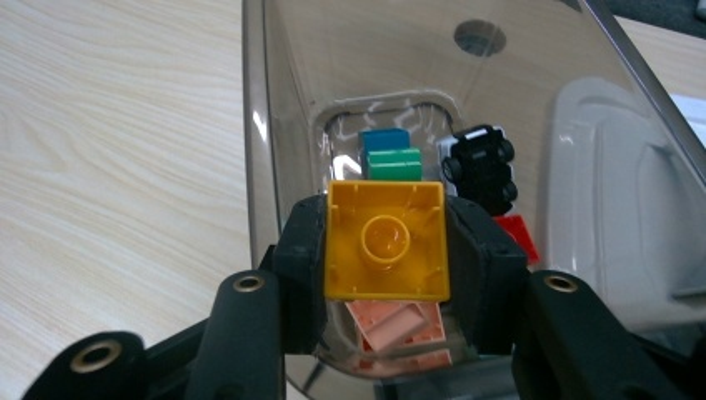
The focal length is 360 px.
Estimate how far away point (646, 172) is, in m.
0.266
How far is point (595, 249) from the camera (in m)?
0.243
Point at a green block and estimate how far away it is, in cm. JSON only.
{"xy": [393, 164], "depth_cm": 23.1}
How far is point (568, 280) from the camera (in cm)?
6.8
